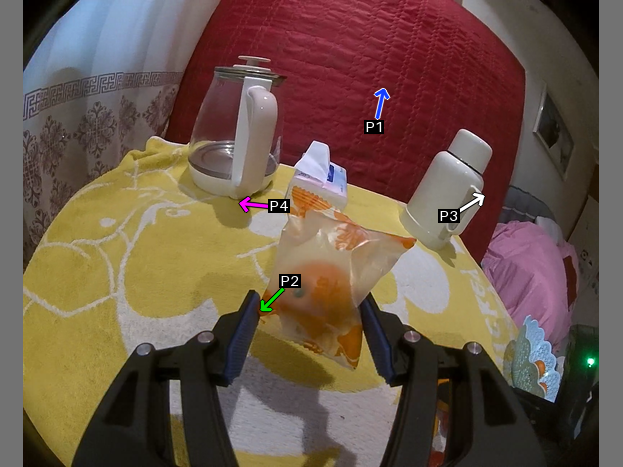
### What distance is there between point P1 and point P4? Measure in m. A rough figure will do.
Approximately 0.79 metres.

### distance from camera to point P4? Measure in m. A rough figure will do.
Roughly 0.30 metres.

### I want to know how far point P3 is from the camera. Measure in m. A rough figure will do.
Depth: 0.30 metres.

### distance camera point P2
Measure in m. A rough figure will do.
I'd say 0.10 metres.

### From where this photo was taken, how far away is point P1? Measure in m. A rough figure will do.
About 0.71 metres from the camera.

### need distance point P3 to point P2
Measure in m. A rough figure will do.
About 0.40 metres apart.

